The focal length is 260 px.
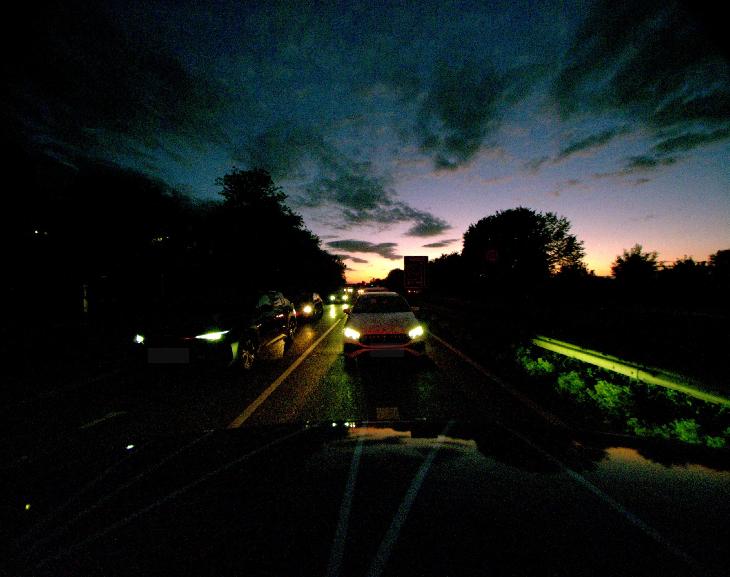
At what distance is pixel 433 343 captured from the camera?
7.63 meters

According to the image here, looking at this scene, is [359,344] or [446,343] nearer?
[359,344]

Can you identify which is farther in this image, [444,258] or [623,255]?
[444,258]

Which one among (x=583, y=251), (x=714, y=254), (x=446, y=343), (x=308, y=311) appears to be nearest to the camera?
(x=446, y=343)

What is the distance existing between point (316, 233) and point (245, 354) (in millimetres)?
59666

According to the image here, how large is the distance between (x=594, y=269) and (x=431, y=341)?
76233 mm

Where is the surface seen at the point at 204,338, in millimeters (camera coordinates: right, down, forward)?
(-2762, 809, 4380)

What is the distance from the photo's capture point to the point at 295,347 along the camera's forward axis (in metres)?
7.66

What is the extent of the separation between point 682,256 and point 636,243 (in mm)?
36579

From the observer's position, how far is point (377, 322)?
5759mm

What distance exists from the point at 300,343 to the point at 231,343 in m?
3.71

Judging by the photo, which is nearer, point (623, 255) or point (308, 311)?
point (308, 311)

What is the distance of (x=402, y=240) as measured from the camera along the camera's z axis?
85.0ft

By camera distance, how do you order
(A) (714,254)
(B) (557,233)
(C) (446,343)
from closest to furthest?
1. (C) (446,343)
2. (B) (557,233)
3. (A) (714,254)

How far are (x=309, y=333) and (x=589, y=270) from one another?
247 ft

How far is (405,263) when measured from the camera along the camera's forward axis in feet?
85.9

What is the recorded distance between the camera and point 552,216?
2952cm

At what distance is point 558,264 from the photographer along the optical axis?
95.0 feet

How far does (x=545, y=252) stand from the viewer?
28081mm

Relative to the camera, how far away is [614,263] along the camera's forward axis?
95.6 ft

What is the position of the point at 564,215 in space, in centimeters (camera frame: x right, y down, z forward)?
(2227, -844, 2877)

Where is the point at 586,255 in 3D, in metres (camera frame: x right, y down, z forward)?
(23.43, -3.76, 27.30)

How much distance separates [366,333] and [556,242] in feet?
113
